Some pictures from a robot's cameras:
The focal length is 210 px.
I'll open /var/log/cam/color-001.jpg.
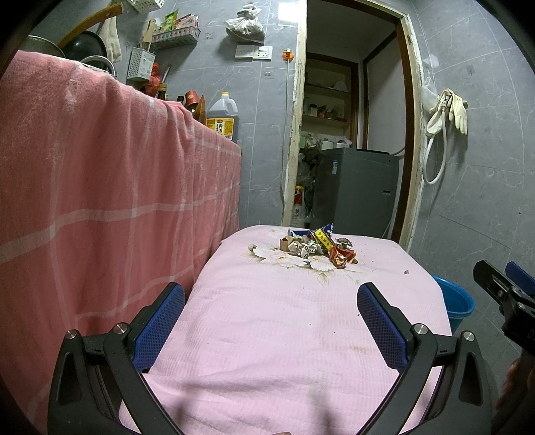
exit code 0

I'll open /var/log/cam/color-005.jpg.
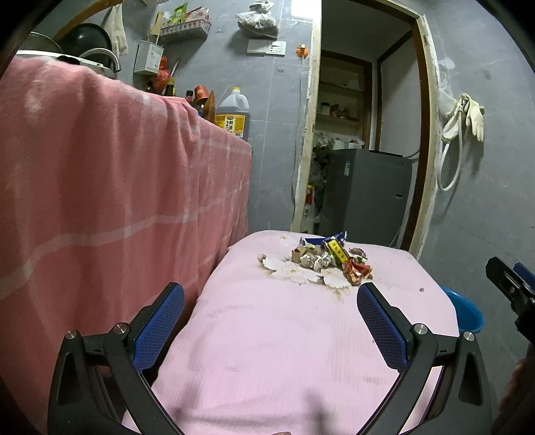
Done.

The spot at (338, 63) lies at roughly 165.0 centimetres from the camera.
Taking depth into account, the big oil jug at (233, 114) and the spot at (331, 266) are 64.0 centimetres apart.
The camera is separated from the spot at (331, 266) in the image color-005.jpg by 39.1 centimetres.
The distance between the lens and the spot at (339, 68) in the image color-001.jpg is 172.3 centimetres.
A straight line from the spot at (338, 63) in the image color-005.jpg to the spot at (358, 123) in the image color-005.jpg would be 75.6 centimetres long.
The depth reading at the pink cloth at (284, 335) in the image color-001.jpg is 20.1 centimetres.
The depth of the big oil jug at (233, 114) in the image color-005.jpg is 69.0 centimetres.
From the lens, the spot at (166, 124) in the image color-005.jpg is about 15.5 centimetres away.
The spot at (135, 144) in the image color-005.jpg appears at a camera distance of 12.2 centimetres.
